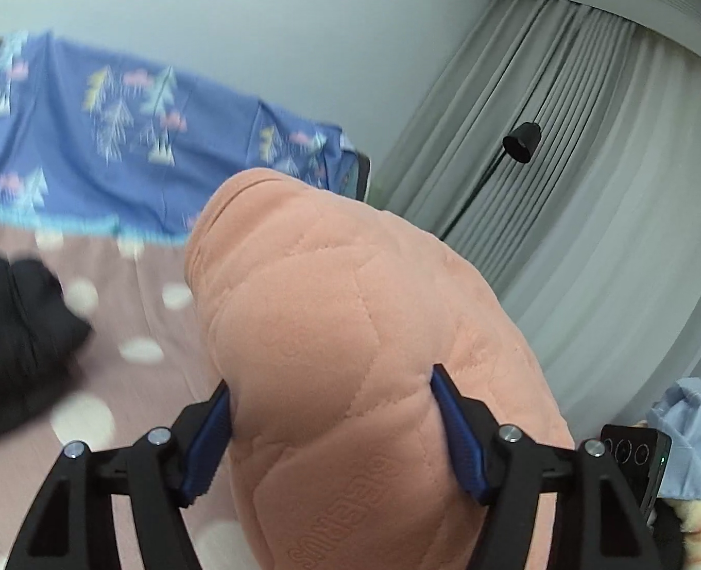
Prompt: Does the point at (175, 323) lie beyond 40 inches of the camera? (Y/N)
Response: N

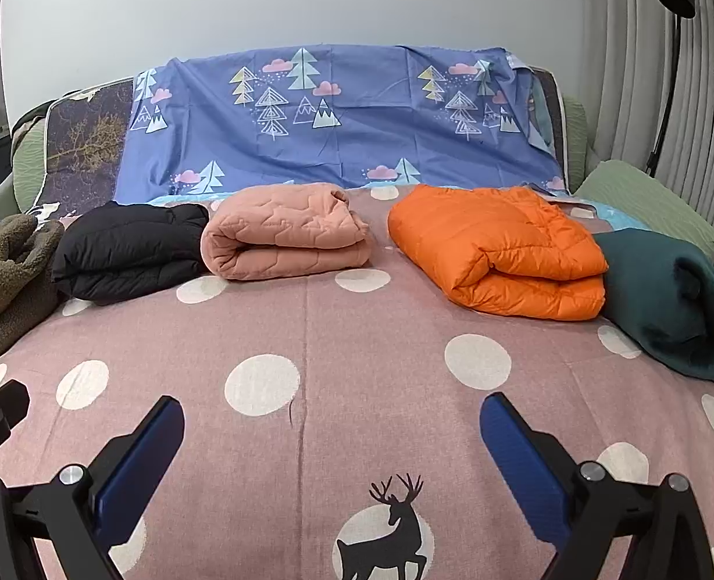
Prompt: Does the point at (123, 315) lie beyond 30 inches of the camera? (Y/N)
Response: N

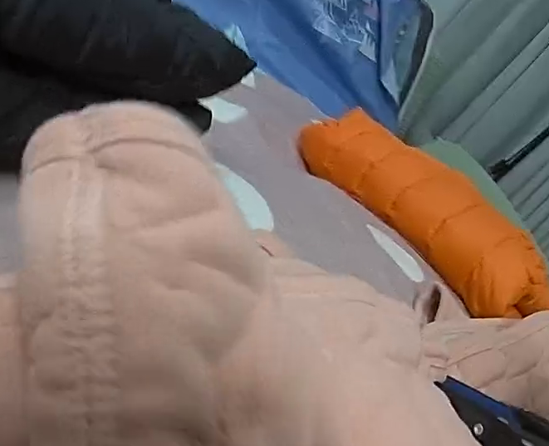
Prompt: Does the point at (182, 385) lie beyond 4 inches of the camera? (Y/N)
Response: N

